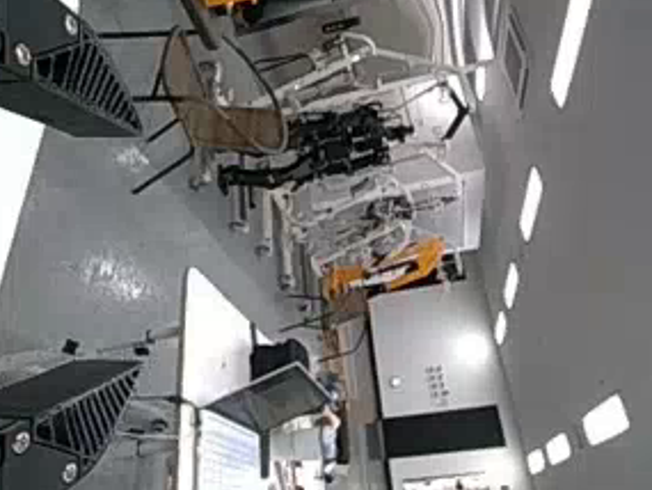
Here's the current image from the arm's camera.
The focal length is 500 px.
How distant is the spot at pixel x=623, y=115 from the spot at pixel x=495, y=436 (centimetres)? Reply in plain English. Answer: Just about 641 centimeters.
Less than 300 centimeters between the lens and the spot at pixel x=245, y=349? Return a boolean. Answer: true
Tell me: the spot at pixel x=355, y=296 or the spot at pixel x=499, y=388, which is nearer the camera? Reply in plain English. Answer: It's the spot at pixel x=355, y=296.
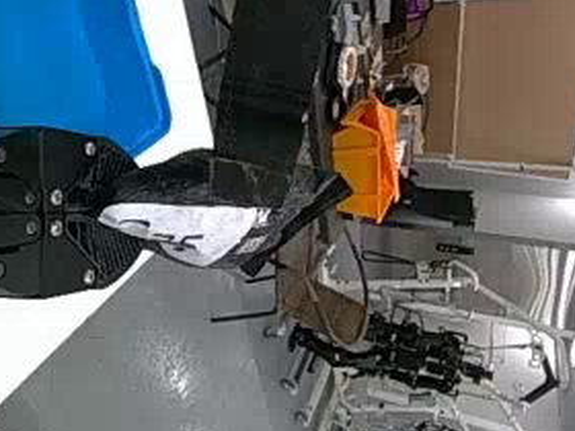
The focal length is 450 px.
How distant is the spot at pixel x=198, y=101 from the spot at pixel x=261, y=327 (centimetres)? Reply in plain English. Answer: Just about 240 centimeters.
Less than 200 centimeters between the lens and the spot at pixel x=553, y=138? Return a boolean. Answer: false
Tell me: the spot at pixel x=280, y=298 or the spot at pixel x=432, y=91, which is nearer the camera? Reply in plain English. Answer: It's the spot at pixel x=280, y=298.
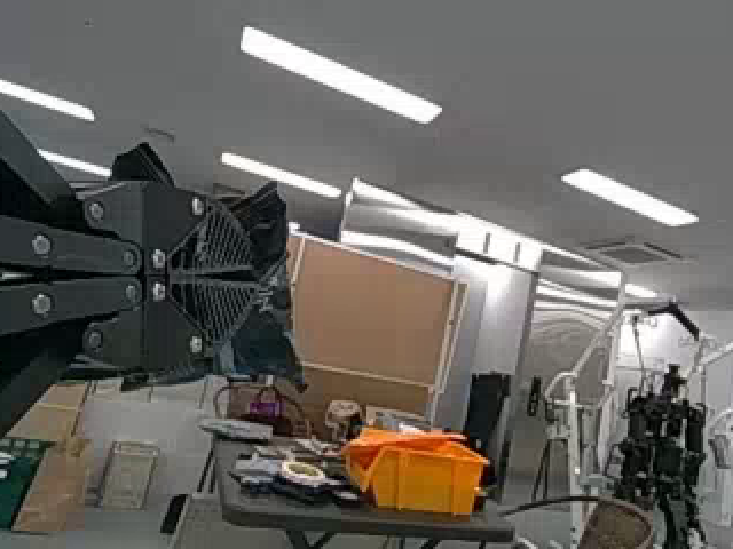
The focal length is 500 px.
How distant is the spot at pixel x=113, y=444 from the spot at pixel x=699, y=211 (centimetres)? Reply in plain English. Answer: Just about 453 centimeters.
Less than 900 centimeters between the lens and the spot at pixel x=727, y=394? Return a boolean. Answer: true
Tell me: the spot at pixel x=724, y=191 or the spot at pixel x=473, y=426, which is nearer the camera? Reply in plain English. Answer: It's the spot at pixel x=724, y=191.
